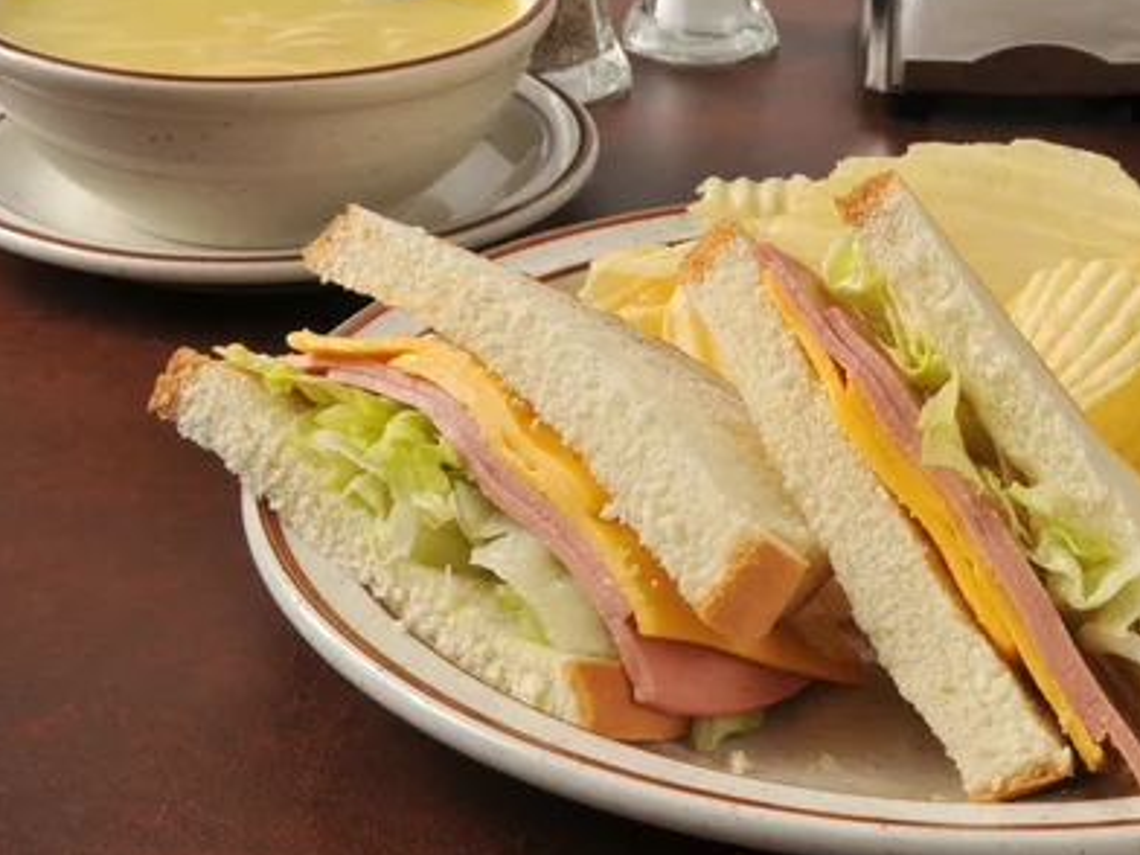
Q1. Distance of the point at (167,530) relative to the white bread slice near (1060,449)? Round it.
A1. roughly 21 centimeters

Q2. For the log: distance between the dinner plate near (1071,827) and the sandwich half near (530,498)? Round it.
A2. roughly 13 centimeters

Q3. camera to the dinner plate near (1071,827) distance pls
Round it.
A3. roughly 60 centimeters

Q4. Can you tell how far the cheese slice near (574,495) is from the camera? Round it.
A4. roughly 67 centimeters

Q5. Checking: how far is the point at (917,743) from the cheese slice near (574,495)? Round it.
A5. roughly 8 centimeters

Q6. Compute the depth of the sandwich half near (530,498) in camera coordinates. Round it.
A6. roughly 67 centimeters

Q7. Which of these two is further from the camera: the white bread slice near (1060,449), the point at (15,510)?
A7. the point at (15,510)

Q8. So how far away from us is the point at (167,530) in this picture? Round it.
A8. roughly 76 centimeters

